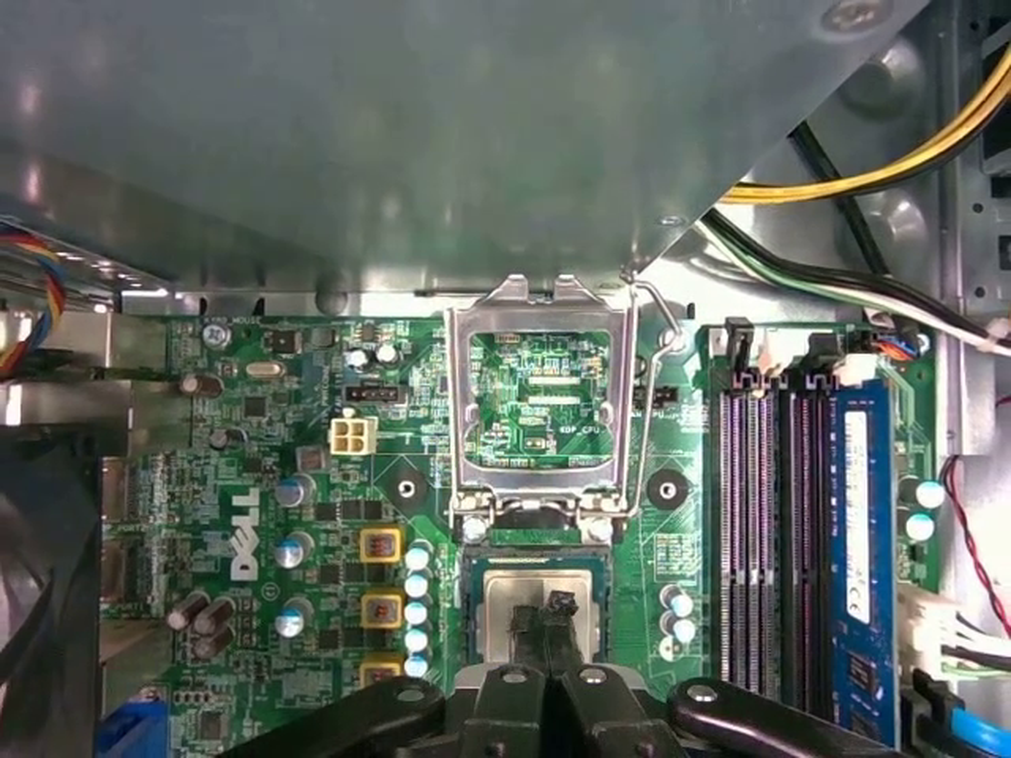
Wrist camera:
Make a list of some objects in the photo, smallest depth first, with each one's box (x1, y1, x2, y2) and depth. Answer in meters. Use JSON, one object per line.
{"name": "gray metal panel", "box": [0, 0, 926, 291], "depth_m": 0.084}
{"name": "multicolored wire bundle", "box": [0, 231, 66, 379], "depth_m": 0.124}
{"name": "blue RAM module", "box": [829, 381, 899, 747], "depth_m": 0.157}
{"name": "white power connector", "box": [897, 583, 960, 681], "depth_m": 0.159}
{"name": "silver capacitor", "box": [193, 624, 235, 660], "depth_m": 0.166}
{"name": "silver capacitor", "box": [209, 428, 248, 452], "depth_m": 0.169}
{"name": "silver capacitor", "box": [166, 591, 210, 632], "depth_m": 0.169}
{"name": "silver capacitor", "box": [193, 597, 235, 636], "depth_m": 0.169}
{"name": "silver capacitor", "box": [179, 373, 224, 398], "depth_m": 0.170}
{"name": "silver capacitor", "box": [275, 531, 314, 570], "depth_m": 0.170}
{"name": "silver capacitor", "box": [275, 597, 314, 640], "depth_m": 0.171}
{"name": "silver capacitor", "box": [344, 349, 373, 373], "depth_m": 0.171}
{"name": "silver capacitor", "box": [275, 474, 316, 508], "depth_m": 0.172}
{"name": "silver capacitor", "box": [374, 343, 401, 368], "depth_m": 0.173}
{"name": "green motherboard", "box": [103, 317, 934, 756], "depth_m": 0.176}
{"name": "metal CPU socket bracket", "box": [445, 275, 637, 532], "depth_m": 0.176}
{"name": "red wire", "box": [941, 456, 1011, 638], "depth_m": 0.189}

